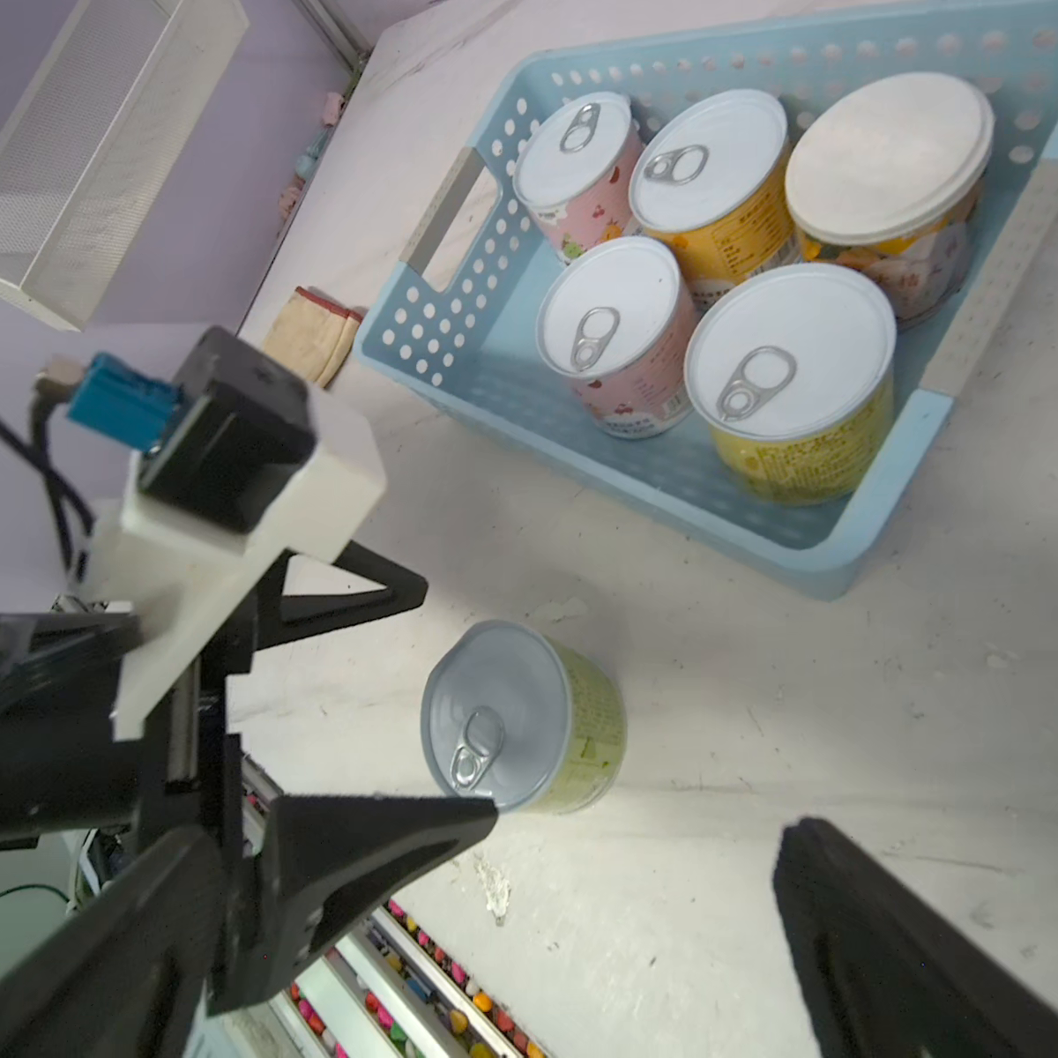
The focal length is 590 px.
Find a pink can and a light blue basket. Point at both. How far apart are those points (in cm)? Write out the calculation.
Pink can: at (618, 321), depth ≈ 28.7 cm
Light blue basket: at (1046, 53), depth ≈ 21.3 cm
Difference in the image plane ≈ 15.5 cm
Depth difference = 28.7 - 21.3 = 7.4 cm
Straight-line distance = sqrt(difference in the image plane^2 + depth difference^2) = sqrt(15.5^2 + 7.4^2) = 17.2 cm
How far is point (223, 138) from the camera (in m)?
0.697
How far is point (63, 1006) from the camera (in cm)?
6.5
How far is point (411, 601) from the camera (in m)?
0.261
